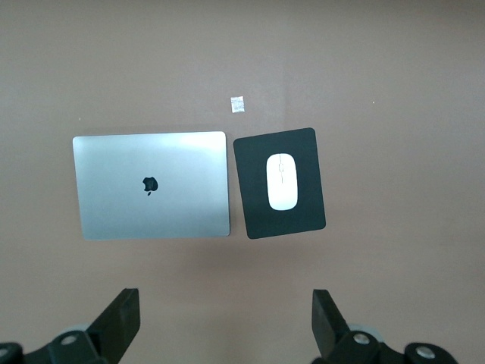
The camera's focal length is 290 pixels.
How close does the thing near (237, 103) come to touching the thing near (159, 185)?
5 centimeters.
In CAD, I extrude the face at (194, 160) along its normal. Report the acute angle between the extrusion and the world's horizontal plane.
89 degrees.
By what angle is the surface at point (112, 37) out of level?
0 degrees.
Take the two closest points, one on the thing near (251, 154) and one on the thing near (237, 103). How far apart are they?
5 centimeters.
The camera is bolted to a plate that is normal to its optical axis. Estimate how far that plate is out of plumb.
83 degrees.
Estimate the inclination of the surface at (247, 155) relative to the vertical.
90 degrees.
